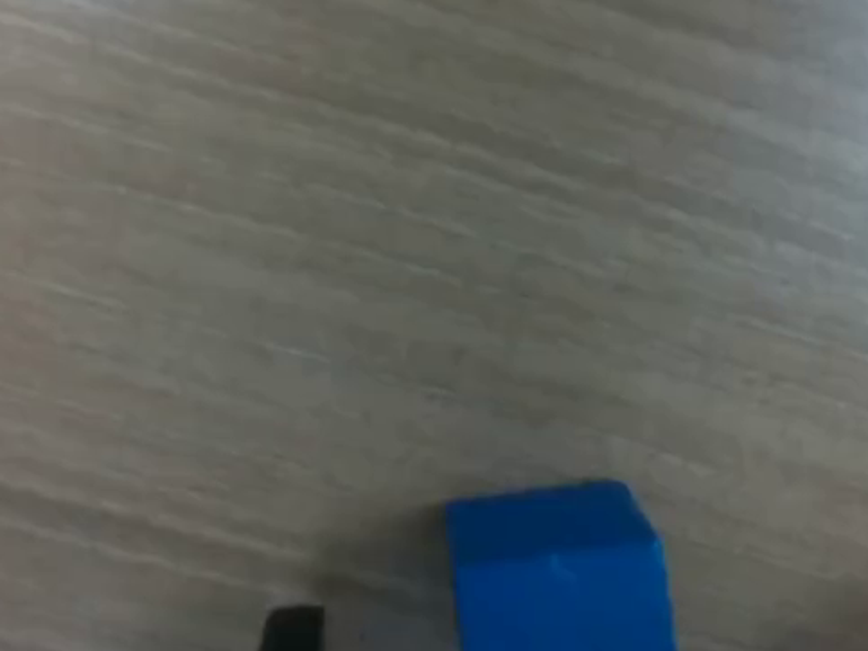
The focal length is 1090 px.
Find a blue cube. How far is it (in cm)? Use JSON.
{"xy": [559, 567], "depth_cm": 13.3}
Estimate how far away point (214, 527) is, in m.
0.156
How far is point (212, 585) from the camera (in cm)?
15.7
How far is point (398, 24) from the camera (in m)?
0.150
